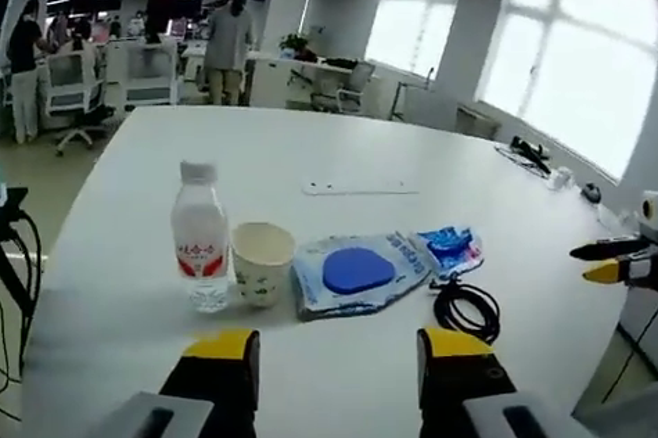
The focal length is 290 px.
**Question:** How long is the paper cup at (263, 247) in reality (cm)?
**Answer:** 9.5 centimetres

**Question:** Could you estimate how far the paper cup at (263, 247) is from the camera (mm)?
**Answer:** 290 millimetres

